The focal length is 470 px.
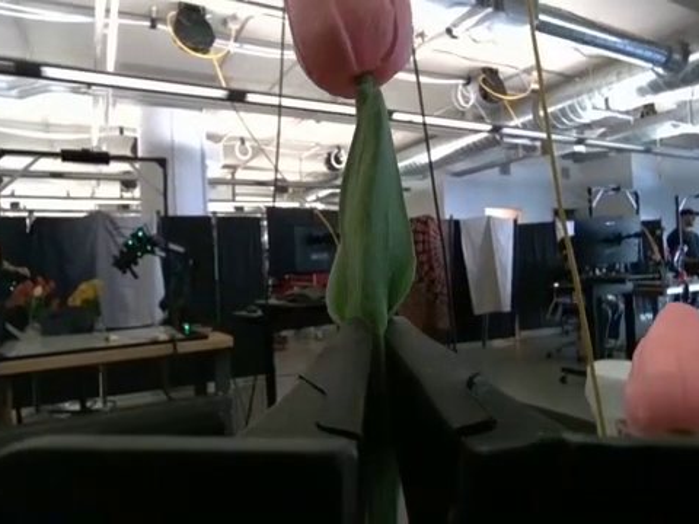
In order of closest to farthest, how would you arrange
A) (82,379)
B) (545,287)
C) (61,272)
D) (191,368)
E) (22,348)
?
1. (22,348)
2. (82,379)
3. (191,368)
4. (61,272)
5. (545,287)

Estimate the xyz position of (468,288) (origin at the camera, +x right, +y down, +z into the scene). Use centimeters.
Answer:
(141.7, 32.5, 572.3)

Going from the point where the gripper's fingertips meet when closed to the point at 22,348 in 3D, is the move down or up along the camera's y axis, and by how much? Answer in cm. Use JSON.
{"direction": "down", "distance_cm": 37.8}

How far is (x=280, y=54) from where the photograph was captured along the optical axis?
12.364 ft

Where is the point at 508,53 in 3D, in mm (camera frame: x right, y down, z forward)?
(1385, -1822, 4162)

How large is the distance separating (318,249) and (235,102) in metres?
1.339

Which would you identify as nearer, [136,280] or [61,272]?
[136,280]

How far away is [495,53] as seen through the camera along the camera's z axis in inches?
163.51

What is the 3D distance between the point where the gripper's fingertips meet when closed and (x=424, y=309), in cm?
546.1

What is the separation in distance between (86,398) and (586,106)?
4.702 metres

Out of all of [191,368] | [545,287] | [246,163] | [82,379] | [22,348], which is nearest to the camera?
[22,348]

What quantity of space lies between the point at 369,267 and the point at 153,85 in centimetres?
325.3

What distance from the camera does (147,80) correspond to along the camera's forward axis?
2.874 m

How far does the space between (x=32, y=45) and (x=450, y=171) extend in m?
4.264

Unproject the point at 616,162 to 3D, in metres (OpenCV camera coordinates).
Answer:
(2.793, -1.044, 5.023)

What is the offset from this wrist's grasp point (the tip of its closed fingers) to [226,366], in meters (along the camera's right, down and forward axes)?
(-0.632, 0.507, 2.254)

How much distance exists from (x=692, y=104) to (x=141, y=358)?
202.79 inches

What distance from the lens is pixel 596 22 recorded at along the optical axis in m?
3.450

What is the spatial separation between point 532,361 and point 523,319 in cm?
102.3

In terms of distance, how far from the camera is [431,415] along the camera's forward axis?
0.230 ft

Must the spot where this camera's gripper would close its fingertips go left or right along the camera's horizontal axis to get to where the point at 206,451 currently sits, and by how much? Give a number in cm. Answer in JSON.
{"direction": "left", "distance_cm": 1.7}

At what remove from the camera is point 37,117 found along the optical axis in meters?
4.108

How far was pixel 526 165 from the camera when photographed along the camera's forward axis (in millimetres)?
5697

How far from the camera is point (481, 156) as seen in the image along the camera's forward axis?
18.361 feet

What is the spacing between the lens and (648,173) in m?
4.788

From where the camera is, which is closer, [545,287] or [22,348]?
[22,348]
